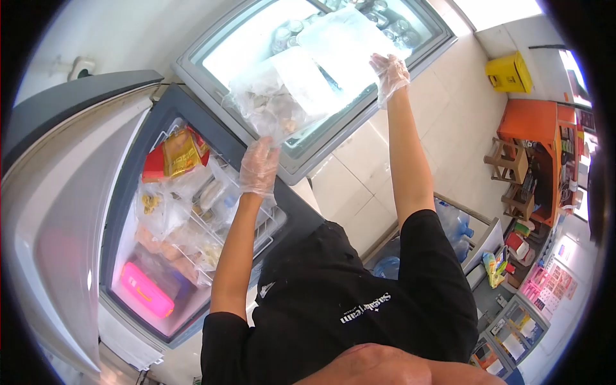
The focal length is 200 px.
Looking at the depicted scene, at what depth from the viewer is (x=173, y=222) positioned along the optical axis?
611 millimetres

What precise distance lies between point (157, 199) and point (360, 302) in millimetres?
697

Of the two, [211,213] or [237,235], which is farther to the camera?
[211,213]

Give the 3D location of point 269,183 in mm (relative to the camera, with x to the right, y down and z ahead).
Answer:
(-69, -27, 423)

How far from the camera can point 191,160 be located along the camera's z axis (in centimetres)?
50.1

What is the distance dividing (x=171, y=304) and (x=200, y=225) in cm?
84.3

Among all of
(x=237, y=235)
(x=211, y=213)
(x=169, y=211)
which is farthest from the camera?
(x=211, y=213)

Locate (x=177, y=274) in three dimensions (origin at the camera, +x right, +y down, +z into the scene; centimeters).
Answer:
(-86.0, 54.8, 109.3)

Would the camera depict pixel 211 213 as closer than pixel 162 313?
Yes

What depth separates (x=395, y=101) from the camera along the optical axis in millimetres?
363

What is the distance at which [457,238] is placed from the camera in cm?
105.1

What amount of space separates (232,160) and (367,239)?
1297mm

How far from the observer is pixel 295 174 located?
0.527m

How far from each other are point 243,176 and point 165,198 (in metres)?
0.358

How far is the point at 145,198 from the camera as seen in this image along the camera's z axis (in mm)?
565

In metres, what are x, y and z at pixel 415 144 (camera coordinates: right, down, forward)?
(0.225, -0.102, 0.333)

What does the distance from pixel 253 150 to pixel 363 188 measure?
46.75 inches

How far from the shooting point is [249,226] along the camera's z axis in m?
0.399

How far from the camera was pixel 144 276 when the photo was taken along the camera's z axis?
93.7 centimetres

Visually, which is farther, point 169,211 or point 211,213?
point 211,213

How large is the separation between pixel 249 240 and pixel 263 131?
23.6 cm

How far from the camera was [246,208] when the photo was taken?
40.5cm

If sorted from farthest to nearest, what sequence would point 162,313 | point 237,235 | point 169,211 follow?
point 162,313 → point 169,211 → point 237,235
